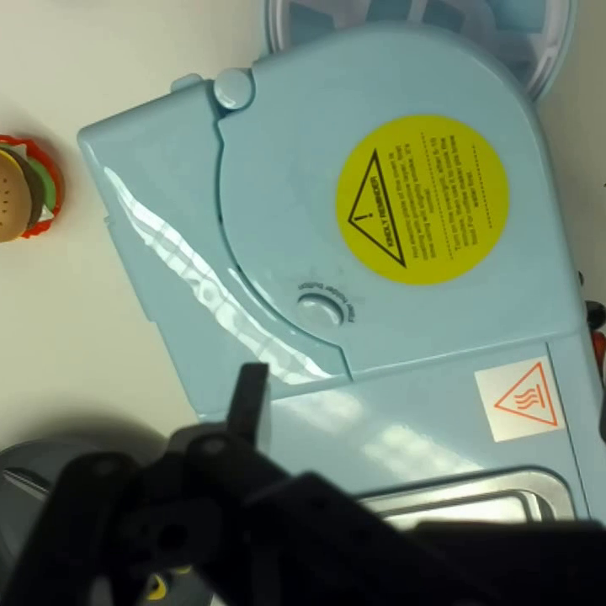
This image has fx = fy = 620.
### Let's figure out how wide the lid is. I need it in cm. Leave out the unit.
17.5

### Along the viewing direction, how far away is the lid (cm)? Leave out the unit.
24.5

